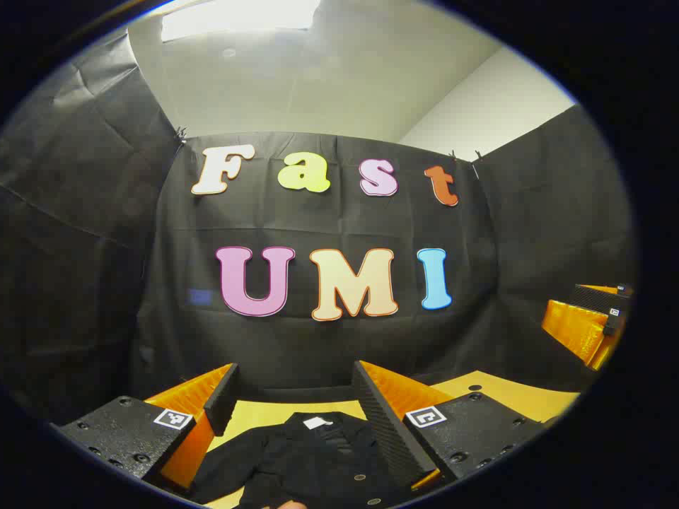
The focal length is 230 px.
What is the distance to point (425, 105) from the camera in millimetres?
1651

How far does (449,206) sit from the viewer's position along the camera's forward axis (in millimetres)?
1018

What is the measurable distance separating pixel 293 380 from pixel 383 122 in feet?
8.756

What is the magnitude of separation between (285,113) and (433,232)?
84.88 inches

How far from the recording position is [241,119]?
6.362ft

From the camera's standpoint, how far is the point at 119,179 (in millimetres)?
439

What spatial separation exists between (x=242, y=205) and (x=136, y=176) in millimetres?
486

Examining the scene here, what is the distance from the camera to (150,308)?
637 mm

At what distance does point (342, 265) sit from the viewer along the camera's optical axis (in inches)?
32.75

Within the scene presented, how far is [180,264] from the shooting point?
750 millimetres

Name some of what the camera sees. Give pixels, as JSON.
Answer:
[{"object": "yellow table", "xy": [502, 393]}, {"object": "black buttoned garment", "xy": [311, 459]}]

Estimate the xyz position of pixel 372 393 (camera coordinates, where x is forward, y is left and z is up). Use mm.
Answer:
(101, -22, -85)

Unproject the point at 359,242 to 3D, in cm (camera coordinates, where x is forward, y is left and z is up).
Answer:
(87.9, -8.1, 5.2)

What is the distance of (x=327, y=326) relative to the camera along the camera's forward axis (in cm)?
77.0

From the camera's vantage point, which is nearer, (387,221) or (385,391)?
(385,391)

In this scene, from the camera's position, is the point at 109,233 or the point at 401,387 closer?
the point at 401,387

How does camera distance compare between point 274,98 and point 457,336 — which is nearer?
point 457,336

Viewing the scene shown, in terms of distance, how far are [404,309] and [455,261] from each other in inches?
13.99
